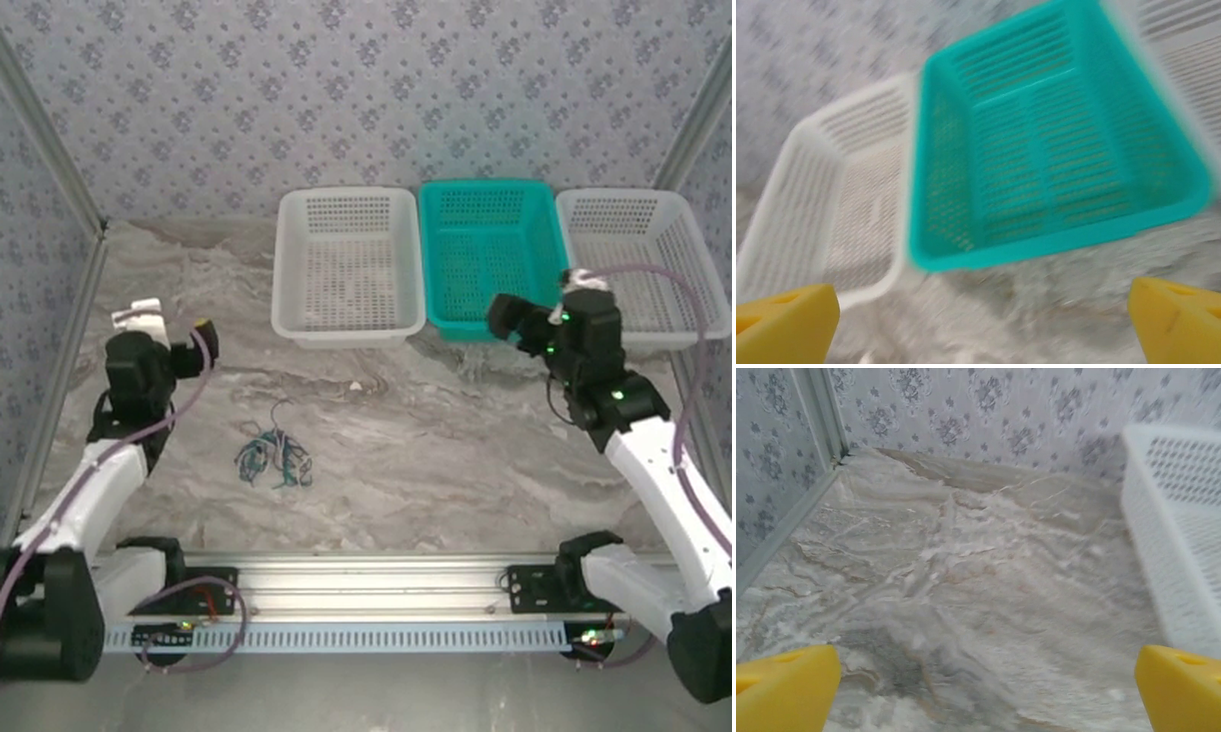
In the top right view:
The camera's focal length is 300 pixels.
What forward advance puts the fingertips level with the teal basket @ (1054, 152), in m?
0.310

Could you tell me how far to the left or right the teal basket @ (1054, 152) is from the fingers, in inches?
4.0 right

